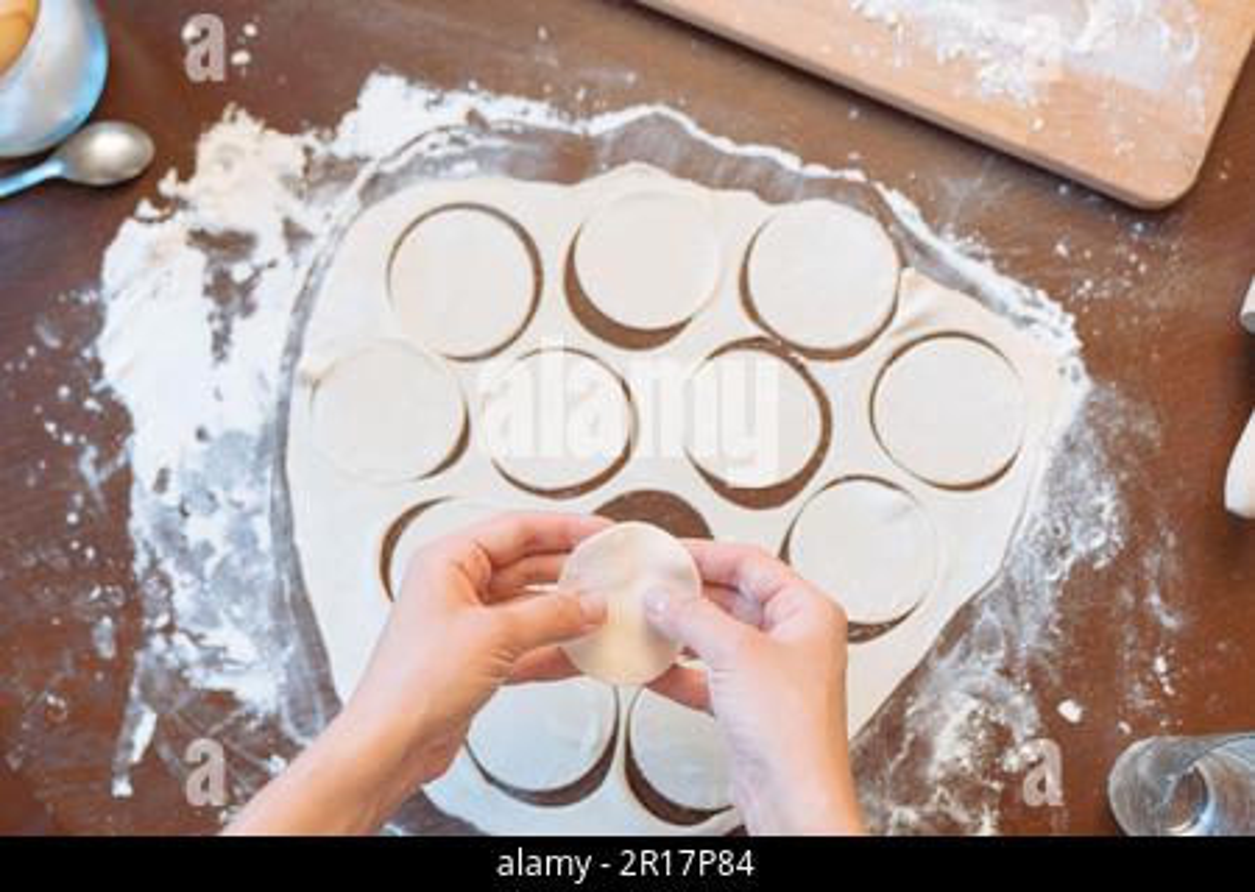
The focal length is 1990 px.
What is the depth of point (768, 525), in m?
0.96
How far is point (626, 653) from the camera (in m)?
0.89
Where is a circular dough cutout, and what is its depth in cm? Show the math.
Location: (952, 411)
Edges: (891, 363), (1013, 461)
Apparent span = √((1013 − 891)² + (461 − 363)²) = 156 px
Real span ≈ 7.7 cm
Distance = focal length × real span ÷ apparent span = 1990 × 7.7 ÷ 156 = 98.2 cm
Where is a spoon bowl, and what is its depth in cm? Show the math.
Location: (104, 154)
Edges: (59, 163), (151, 146)
Apparent span = √((151 − 59)² + (163 − 146)²) = 94 px
Real span ≈ 4.5 cm
Distance = focal length × real span ÷ apparent span = 1990 × 4.5 ÷ 94 = 95.3 cm
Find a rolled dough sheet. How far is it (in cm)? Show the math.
Location: (704, 333)
Edges: (291, 444), (1038, 455)
Apparent span = √((1038 − 291)² + (455 − 444)²) = 747 px
Real span ≈ 36.4 cm
Distance = focal length × real span ÷ apparent span = 1990 × 36.4 ÷ 747 = 97.0 cm
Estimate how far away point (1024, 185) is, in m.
0.99
